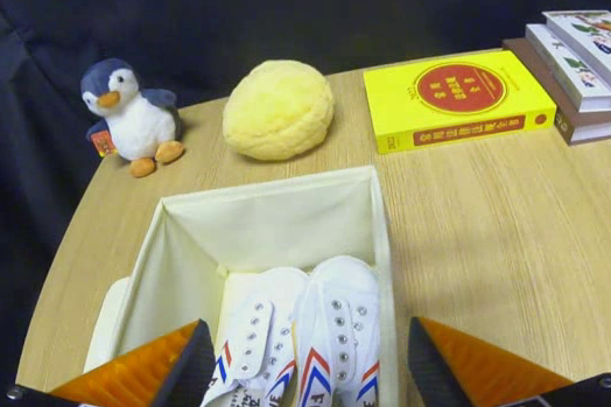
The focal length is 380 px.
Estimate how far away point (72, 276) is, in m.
0.516
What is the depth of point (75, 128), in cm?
96.1
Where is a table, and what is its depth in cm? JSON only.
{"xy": [574, 252], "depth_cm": 33.7}
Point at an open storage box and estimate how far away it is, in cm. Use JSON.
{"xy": [247, 217], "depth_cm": 34.1}
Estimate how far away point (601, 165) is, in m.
0.402
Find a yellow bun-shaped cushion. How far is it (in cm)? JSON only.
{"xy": [279, 109], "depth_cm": 50.5}
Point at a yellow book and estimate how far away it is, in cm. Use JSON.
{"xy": [457, 100], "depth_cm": 51.3}
